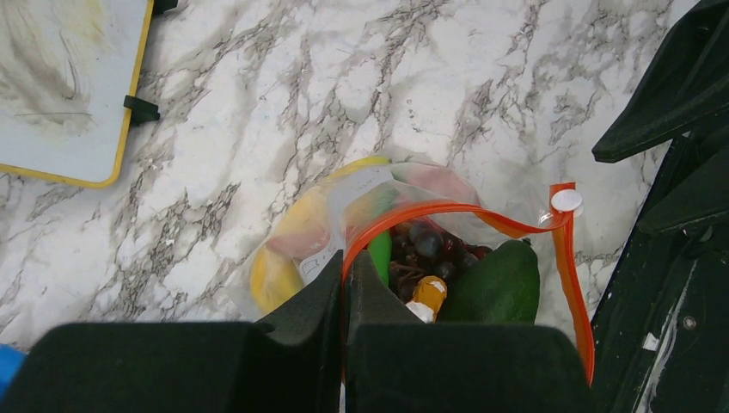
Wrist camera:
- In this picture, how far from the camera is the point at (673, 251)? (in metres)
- About 0.378 metres from the camera.
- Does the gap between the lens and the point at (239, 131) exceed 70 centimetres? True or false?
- False.
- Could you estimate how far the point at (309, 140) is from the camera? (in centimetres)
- Approximately 40.9 centimetres.
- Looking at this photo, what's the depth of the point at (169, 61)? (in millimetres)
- Looks like 434 millimetres.
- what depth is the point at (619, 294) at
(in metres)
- The point at (619, 294) sits about 0.368 metres away.
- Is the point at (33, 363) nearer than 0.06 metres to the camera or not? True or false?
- True.
